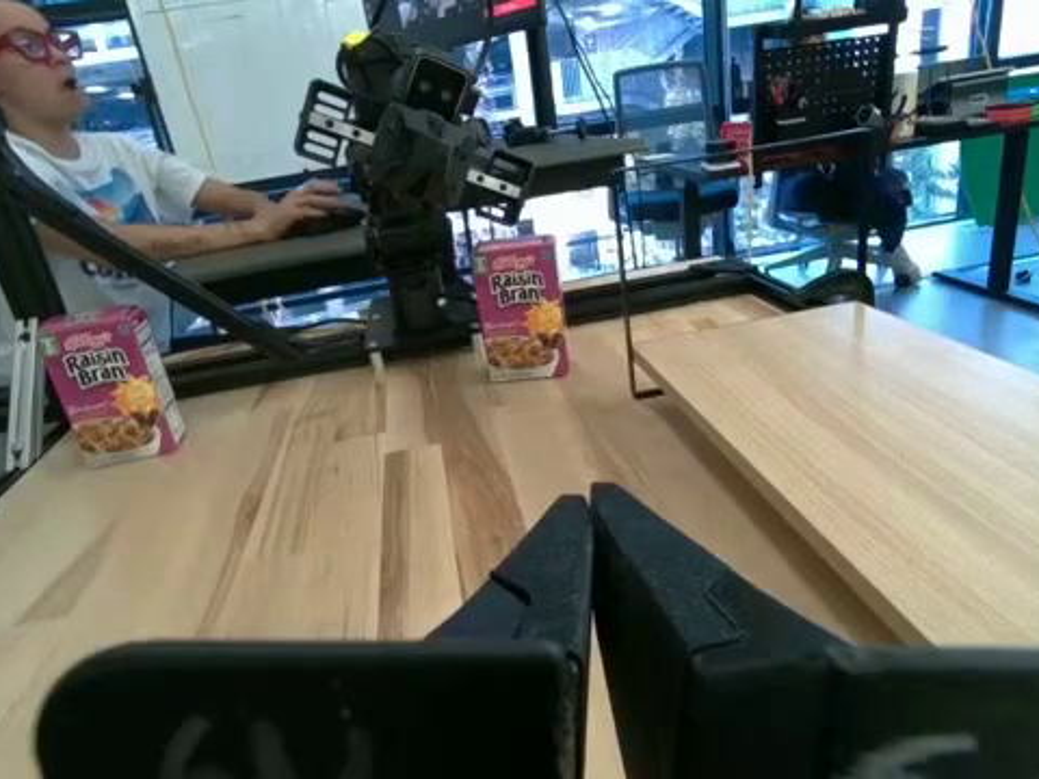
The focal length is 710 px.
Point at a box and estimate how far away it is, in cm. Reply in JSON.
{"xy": [104, 366], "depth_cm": 56.6}
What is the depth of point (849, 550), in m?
0.297
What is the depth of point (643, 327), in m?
0.737
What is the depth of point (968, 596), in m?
0.263
